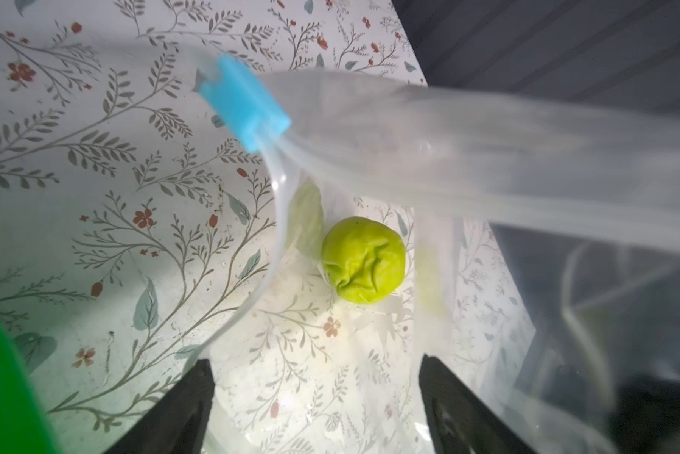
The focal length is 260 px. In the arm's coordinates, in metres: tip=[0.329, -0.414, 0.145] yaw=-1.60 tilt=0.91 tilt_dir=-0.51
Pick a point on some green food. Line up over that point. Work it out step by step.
Green food: at (363, 249)
Going straight down, the gripper lands at: (228, 343)
Gap right in the image ≈ 0.077 m
Gap up in the image ≈ 0.064 m
Image right, in the arm's axes = (cos(yaw), sin(yaw)) = (cos(-1.60), sin(-1.60)) = (-0.029, -1.000)
Image up, in the arm's axes = (-sin(yaw), cos(yaw)) = (1.000, -0.029)
Move = gap right × image right + gap up × image up = 0.077 × (-0.029, -1.000) + 0.064 × (1.000, -0.029) = (0.062, -0.079) m
New position = tip + move = (0.329, -0.414) + (0.062, -0.079) = (0.391, -0.493) m
Distance to move = √(0.062² + (-0.079)²) = 0.100 m
Lined up already (within 0.02 m)? 0.100 ≥ 0.02, so no
